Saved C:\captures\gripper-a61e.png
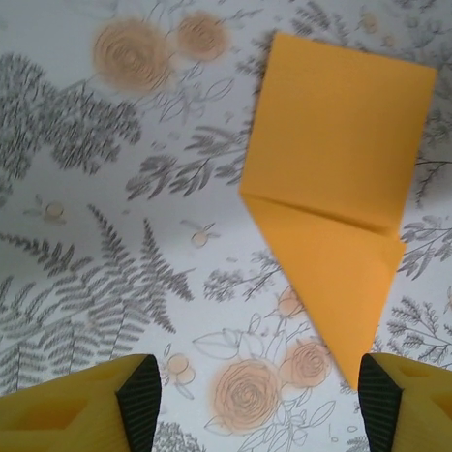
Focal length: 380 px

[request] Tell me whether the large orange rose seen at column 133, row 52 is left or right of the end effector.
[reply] left
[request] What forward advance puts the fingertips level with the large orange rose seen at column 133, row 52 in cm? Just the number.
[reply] 15.5
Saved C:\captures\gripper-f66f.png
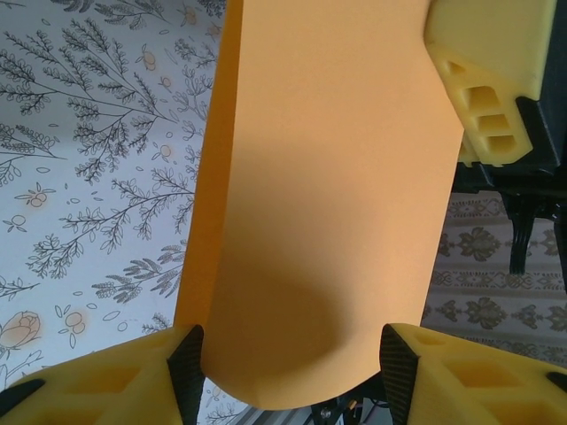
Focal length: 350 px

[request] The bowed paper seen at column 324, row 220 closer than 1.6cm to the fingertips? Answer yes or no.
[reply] No
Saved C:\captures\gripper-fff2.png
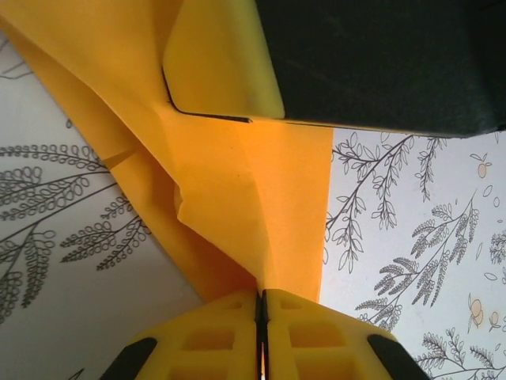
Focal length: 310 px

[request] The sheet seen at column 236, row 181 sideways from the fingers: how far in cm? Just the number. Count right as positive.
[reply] -0.8
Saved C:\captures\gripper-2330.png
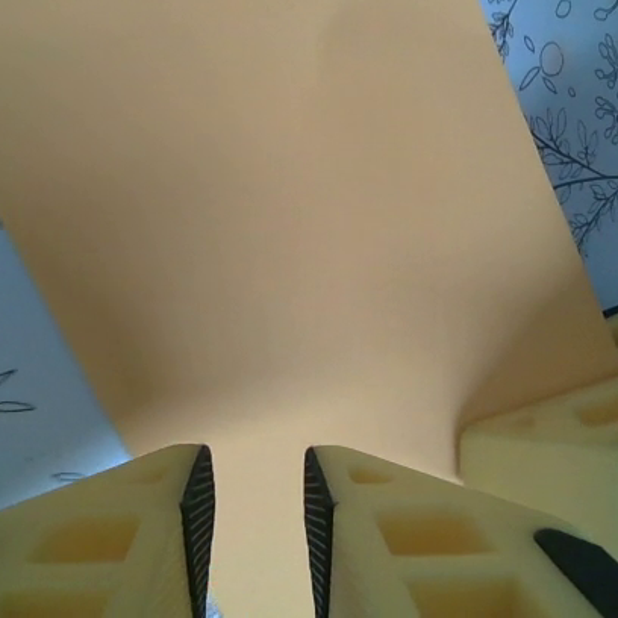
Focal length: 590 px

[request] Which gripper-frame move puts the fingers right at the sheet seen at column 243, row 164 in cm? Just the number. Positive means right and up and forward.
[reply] [-0.3, 3.7, 4.2]
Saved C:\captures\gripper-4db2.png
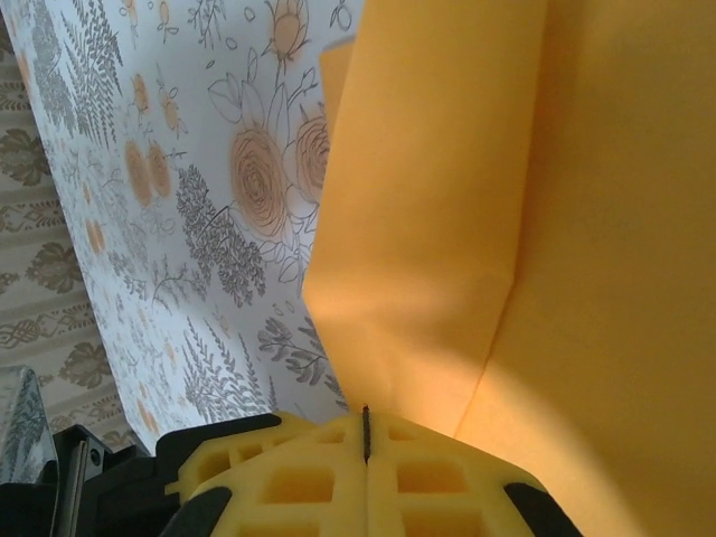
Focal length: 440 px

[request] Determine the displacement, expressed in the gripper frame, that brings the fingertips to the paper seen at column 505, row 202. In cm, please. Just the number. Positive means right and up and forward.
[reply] [2.7, 4.7, 1.3]
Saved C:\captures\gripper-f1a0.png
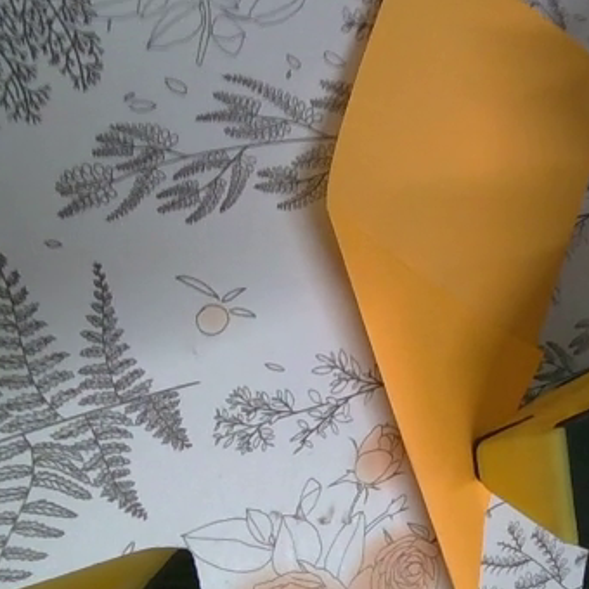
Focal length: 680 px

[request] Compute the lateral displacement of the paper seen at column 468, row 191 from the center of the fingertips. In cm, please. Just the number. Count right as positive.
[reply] 2.6
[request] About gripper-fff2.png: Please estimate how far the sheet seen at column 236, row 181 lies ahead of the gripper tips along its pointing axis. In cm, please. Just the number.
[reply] 1.6
